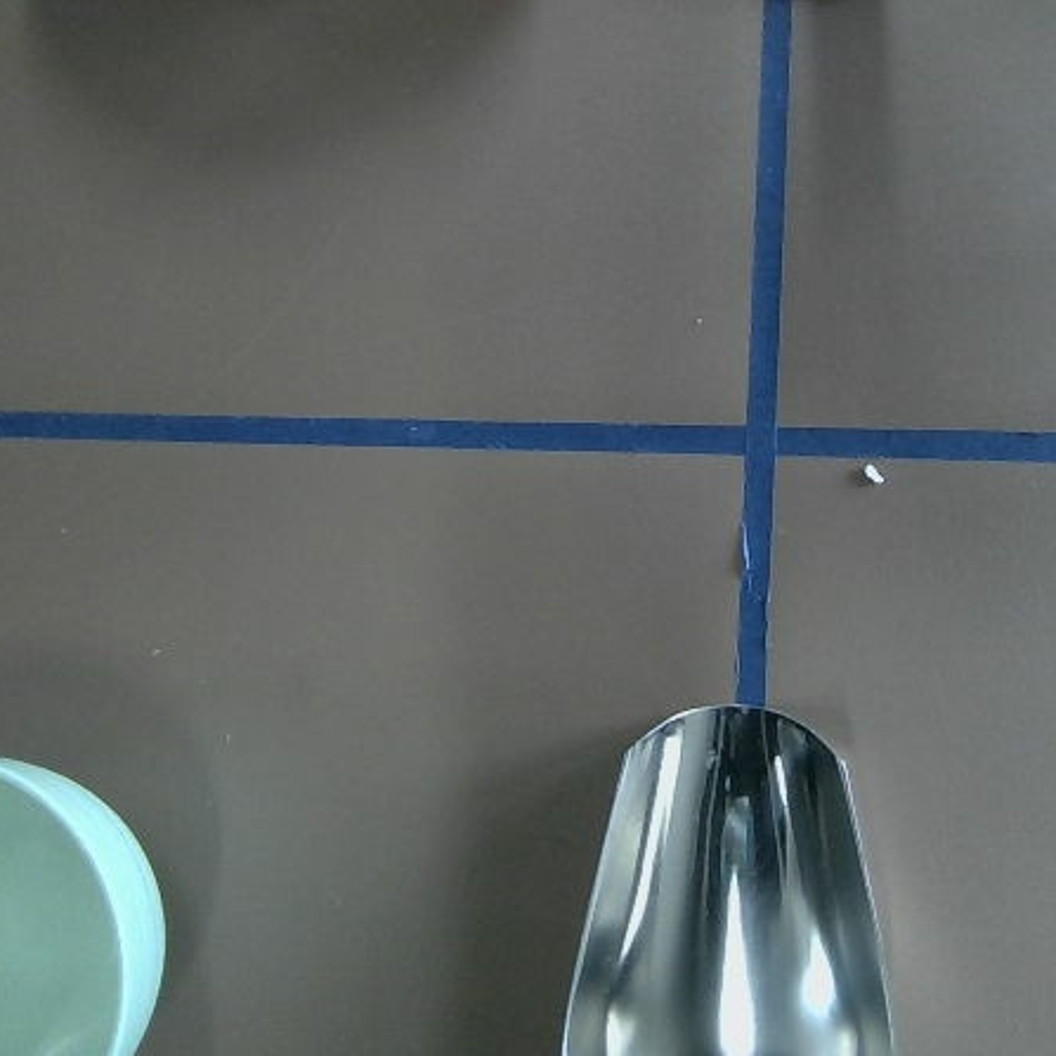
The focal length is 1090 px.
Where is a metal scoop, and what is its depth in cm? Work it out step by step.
Location: (728, 943)
Edges: (596, 881), (865, 881)
Apparent span = 865 - 596 = 269 px
Real span ~ 8.3 cm
Distance from the camera = focal length * real span / apparent span = 1090 * 8.3 / 269 = 33.6 cm
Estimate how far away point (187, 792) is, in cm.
39.0
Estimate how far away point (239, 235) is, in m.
0.404
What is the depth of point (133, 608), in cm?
39.8
